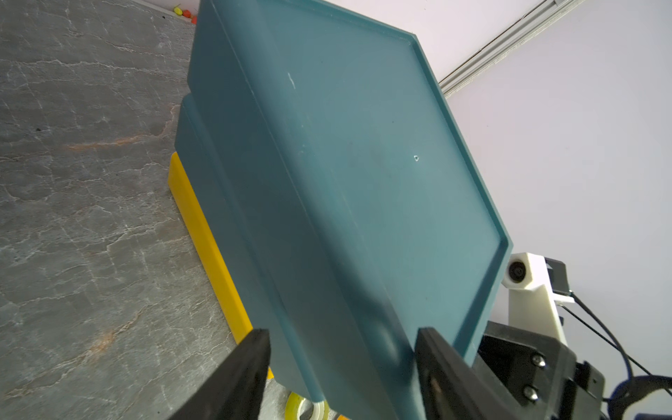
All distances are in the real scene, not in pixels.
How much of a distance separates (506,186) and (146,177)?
0.748 meters

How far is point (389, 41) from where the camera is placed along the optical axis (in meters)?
0.175

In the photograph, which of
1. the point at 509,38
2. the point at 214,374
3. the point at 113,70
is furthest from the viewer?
the point at 509,38

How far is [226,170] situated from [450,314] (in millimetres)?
143

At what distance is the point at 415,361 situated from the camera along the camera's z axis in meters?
0.090

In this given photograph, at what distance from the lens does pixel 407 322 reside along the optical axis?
0.107 m

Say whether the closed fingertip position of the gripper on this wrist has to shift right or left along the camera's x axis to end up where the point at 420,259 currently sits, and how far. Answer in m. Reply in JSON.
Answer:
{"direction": "right", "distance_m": 0.044}

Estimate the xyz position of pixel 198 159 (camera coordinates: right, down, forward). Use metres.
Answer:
(-0.091, -0.029, 0.154)

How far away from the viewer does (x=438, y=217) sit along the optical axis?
0.489ft

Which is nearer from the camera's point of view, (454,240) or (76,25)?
(454,240)

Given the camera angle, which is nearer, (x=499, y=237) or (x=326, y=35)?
(x=326, y=35)

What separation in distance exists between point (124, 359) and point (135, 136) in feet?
0.669

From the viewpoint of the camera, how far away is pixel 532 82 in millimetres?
567

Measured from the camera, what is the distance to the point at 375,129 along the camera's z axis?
13.4cm

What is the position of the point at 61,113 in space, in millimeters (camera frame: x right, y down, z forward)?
(-263, -82, 223)

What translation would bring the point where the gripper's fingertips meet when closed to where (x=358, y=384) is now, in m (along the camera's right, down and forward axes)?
(0.008, 0.020, 0.004)

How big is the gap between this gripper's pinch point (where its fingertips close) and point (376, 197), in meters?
0.063

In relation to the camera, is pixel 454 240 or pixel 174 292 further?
pixel 174 292

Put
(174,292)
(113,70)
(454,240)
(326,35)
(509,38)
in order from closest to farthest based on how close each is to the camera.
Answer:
(326,35) < (454,240) < (174,292) < (113,70) < (509,38)

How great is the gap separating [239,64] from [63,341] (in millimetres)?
251

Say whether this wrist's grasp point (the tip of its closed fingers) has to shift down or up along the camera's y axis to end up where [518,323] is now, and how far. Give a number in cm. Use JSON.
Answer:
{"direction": "down", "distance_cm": 4.3}

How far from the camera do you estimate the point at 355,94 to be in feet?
0.430

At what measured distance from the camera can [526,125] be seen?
22.93 inches

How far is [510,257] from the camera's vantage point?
0.209 m

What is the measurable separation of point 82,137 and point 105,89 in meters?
0.059

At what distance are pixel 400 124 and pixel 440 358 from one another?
12.4cm

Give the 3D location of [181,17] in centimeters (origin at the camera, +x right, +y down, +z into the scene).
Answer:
(-22.3, -25.0, 33.3)
